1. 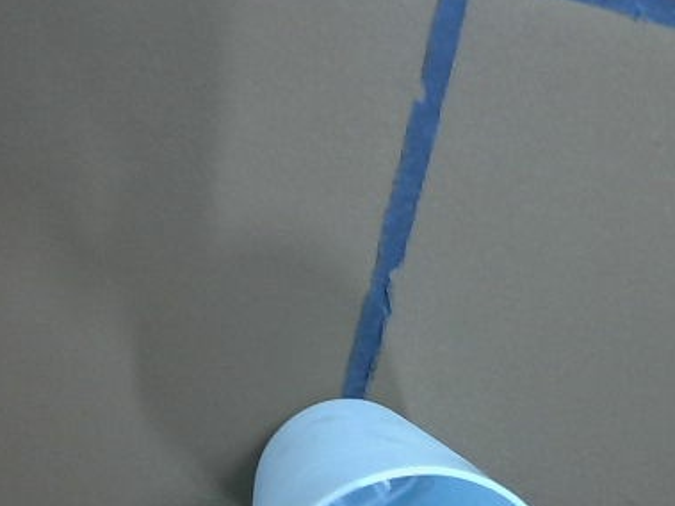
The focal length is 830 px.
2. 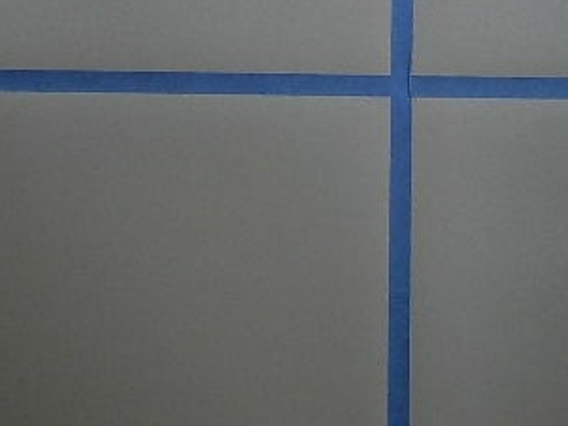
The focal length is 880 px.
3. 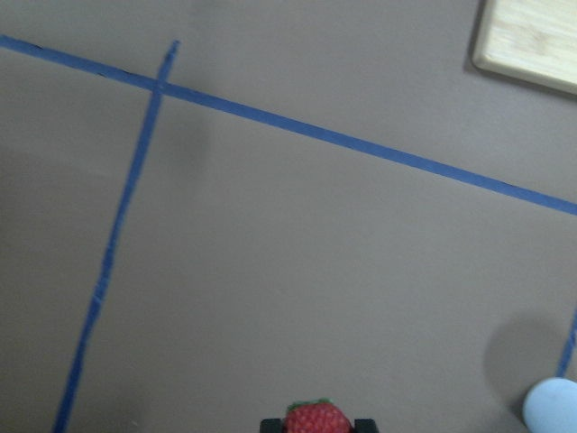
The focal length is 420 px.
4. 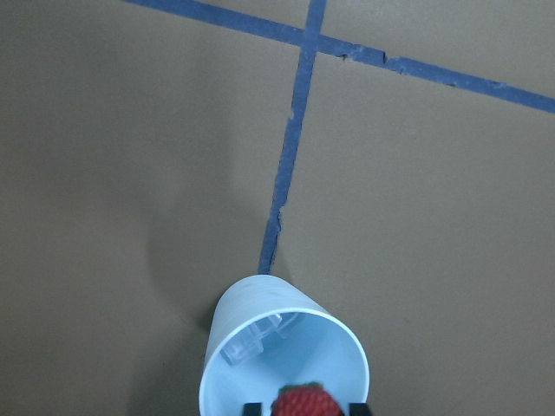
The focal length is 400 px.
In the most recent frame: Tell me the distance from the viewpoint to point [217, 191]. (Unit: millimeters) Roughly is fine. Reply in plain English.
I'd say 241 millimetres.
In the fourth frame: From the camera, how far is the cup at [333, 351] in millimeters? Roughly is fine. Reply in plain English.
Approximately 213 millimetres.
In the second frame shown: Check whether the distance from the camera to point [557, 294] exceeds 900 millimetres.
nope
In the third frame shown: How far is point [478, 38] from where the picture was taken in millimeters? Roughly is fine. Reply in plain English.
Approximately 354 millimetres.
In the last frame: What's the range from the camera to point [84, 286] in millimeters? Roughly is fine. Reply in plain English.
About 235 millimetres.
